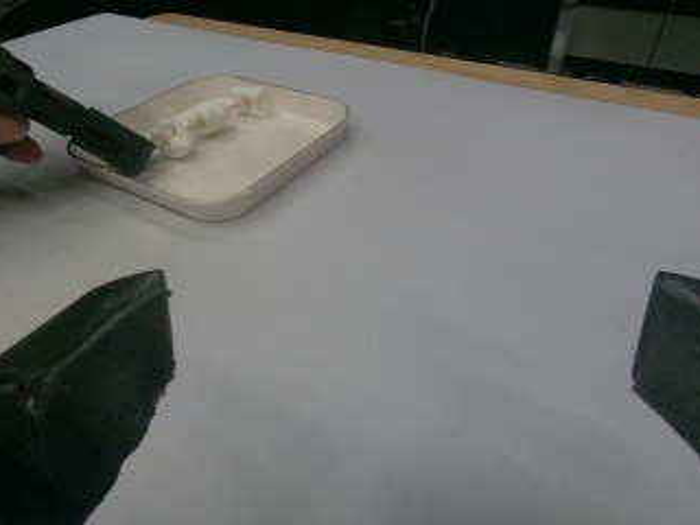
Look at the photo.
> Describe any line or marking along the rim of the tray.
A thin dark line runs along the tray's rim.
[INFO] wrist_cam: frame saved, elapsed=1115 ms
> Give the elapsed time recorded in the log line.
The elapsed time recorded is 1115 ms.
> Of the two, the surface at [53, 82] and the surface at [112, 230], which one is farther back?
The surface at [53, 82] is further.
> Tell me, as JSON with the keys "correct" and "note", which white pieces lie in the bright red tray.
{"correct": false, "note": "The tray is cream-coloured, not bright red; it holds a row of small, lumpy white pieces."}
> Say which is more distant from the camera: the surface at [370, 276] or the surface at [33, 130].
That would be the surface at [33, 130].
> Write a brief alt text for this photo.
Gripper jaws above a table with a tray of white pieces
> For this image, is the worktop at pixel [504, 197] less than 20 cm away from the camera?
no
